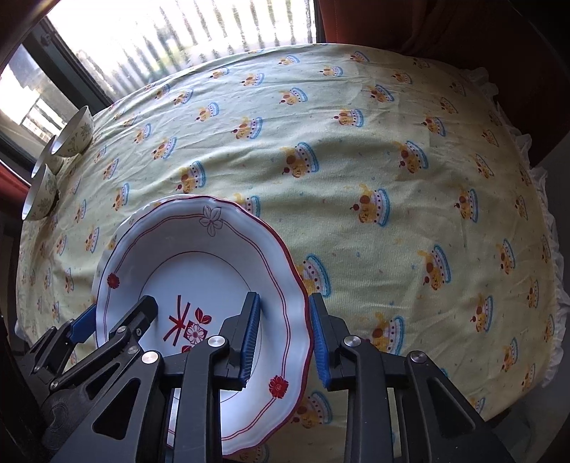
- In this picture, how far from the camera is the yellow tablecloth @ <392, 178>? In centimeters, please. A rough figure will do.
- 19 centimeters
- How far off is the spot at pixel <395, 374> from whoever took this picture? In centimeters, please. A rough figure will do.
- 6 centimeters
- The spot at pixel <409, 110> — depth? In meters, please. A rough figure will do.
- 0.22 meters
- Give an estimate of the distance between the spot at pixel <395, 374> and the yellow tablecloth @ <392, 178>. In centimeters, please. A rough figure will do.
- 18 centimeters
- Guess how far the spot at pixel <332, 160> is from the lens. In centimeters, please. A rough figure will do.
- 21 centimeters
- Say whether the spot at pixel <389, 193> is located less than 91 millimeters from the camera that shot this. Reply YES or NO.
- NO
